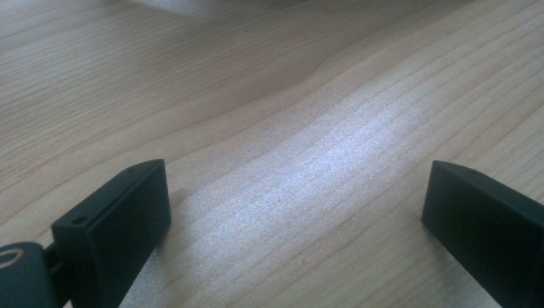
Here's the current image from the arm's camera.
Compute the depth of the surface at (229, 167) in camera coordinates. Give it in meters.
Approx. 0.137 meters
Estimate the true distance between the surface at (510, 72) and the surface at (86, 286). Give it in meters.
Approx. 0.227 meters
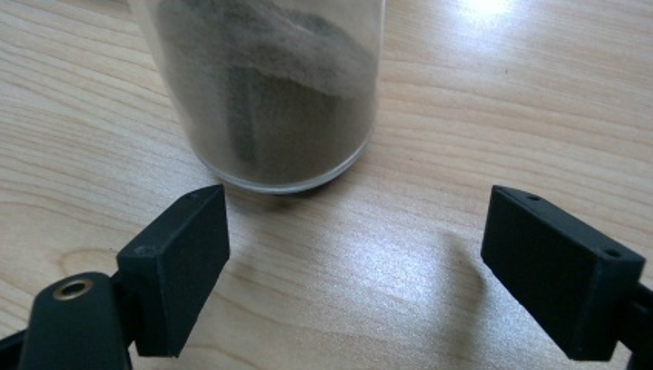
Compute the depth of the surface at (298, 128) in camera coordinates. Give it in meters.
Approx. 0.104 meters
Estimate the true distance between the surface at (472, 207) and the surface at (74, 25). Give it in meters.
Approx. 0.235 meters
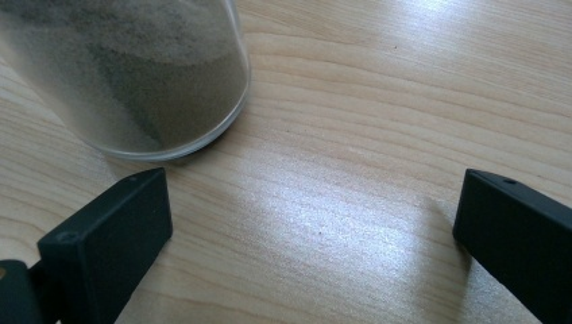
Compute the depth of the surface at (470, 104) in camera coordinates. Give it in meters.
Approx. 0.143 meters
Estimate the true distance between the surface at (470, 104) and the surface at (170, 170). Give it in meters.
Approx. 0.144 meters
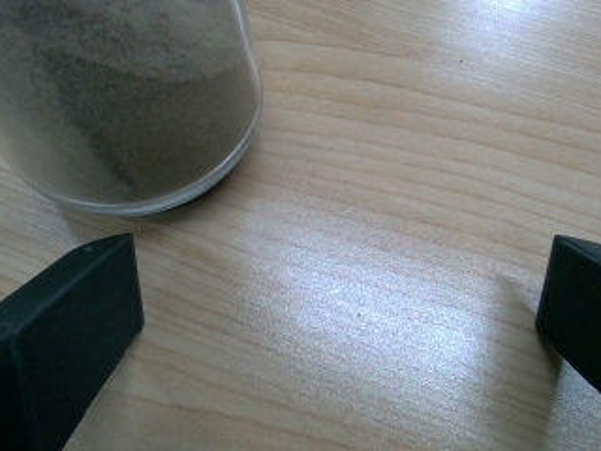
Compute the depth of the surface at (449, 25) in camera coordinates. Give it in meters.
Approx. 0.171 meters
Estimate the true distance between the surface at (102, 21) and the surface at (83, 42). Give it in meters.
Approx. 0.005 meters
